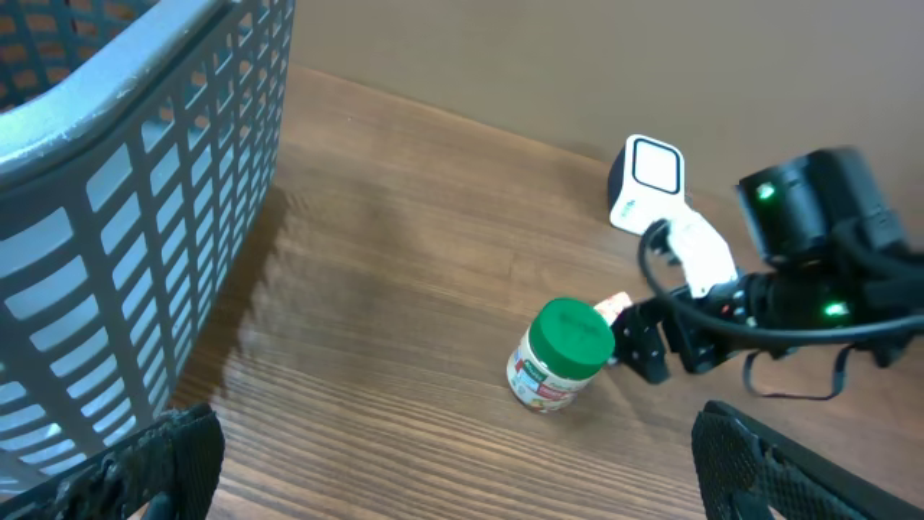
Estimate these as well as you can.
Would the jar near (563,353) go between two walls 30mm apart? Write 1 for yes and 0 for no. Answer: 0
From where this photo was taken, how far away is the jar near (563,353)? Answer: I'd estimate 36cm.
